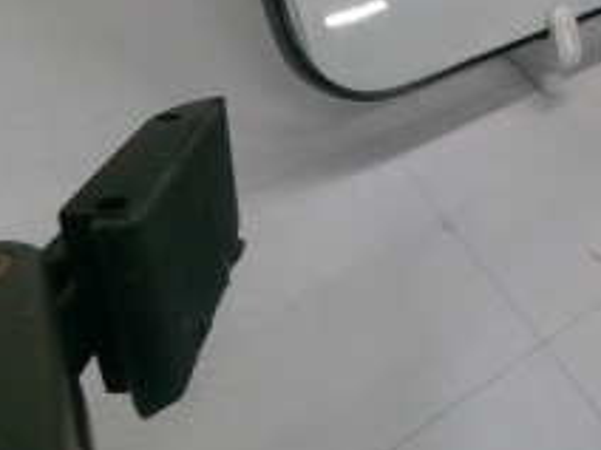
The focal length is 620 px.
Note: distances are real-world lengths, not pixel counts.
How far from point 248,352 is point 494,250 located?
0.09m

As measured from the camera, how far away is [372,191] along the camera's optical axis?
8.34 inches

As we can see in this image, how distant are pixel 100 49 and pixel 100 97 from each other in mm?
24

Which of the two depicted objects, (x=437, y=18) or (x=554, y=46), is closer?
(x=437, y=18)

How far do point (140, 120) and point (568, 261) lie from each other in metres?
0.15

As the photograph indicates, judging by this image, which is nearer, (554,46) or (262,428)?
(262,428)

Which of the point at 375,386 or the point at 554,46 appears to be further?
the point at 554,46

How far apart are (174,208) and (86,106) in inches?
6.03

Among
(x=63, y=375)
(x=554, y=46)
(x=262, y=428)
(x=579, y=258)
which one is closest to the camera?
(x=63, y=375)

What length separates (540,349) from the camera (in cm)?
18.3

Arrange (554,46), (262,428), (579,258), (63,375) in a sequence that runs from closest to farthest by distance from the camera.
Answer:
(63,375) → (262,428) → (579,258) → (554,46)

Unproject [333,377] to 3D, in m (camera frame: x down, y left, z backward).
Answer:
(0.043, -0.010, -0.177)

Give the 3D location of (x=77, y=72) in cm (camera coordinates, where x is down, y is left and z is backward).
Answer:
(-5.5, 7.8, -23.3)

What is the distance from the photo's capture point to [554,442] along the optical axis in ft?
0.55

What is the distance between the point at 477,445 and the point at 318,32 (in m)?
0.13

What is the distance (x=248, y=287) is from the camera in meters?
0.19

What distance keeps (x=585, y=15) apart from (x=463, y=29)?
6.3cm

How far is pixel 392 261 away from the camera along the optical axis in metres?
0.20

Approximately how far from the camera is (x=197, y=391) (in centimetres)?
17.4

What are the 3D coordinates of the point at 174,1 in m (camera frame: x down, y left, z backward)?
(-0.091, 0.050, -0.257)

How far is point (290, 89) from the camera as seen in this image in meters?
0.23

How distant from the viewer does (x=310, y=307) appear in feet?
0.62

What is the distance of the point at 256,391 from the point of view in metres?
0.17
